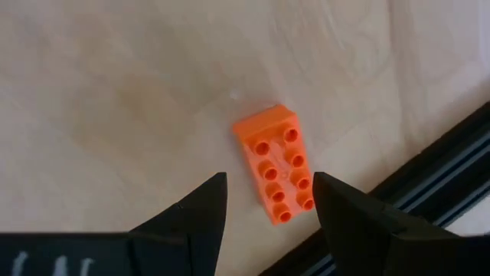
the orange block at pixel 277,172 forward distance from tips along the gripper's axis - 2.5 cm
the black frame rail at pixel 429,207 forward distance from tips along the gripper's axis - 7.4 cm
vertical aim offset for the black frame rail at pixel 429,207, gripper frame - down by 6.8 cm
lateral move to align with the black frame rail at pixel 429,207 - right by 14.1 cm
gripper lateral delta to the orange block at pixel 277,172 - right by 0.7 cm
